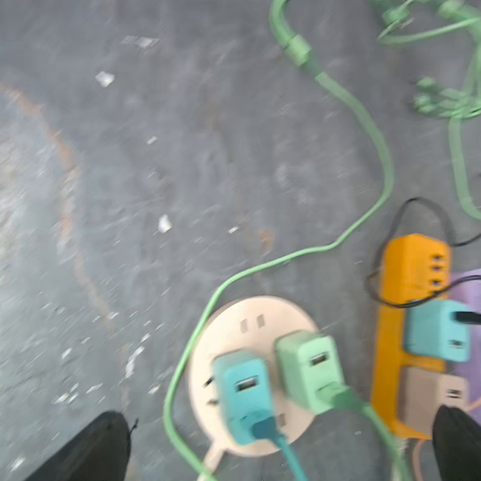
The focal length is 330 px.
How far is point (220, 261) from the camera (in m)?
0.267
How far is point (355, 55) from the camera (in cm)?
35.2
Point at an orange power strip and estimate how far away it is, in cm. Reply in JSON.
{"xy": [416, 262], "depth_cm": 29.6}
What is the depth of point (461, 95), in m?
0.398
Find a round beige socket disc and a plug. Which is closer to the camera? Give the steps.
Round beige socket disc: pixel (249, 323), depth ~ 23.7 cm
Plug: pixel (240, 370), depth ~ 18.6 cm
Depths: 18.6 < 23.7
Answer: plug
